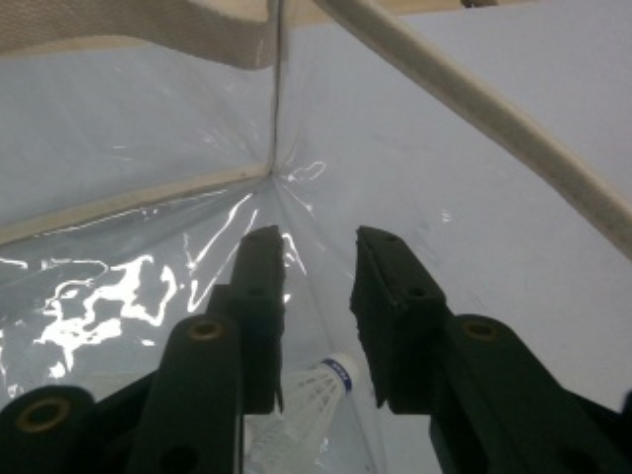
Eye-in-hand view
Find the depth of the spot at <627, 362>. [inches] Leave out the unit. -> 14.7
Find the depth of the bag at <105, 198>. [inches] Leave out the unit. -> 10.3
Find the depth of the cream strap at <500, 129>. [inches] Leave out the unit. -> 4.3
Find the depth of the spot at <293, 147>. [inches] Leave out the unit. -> 12.7
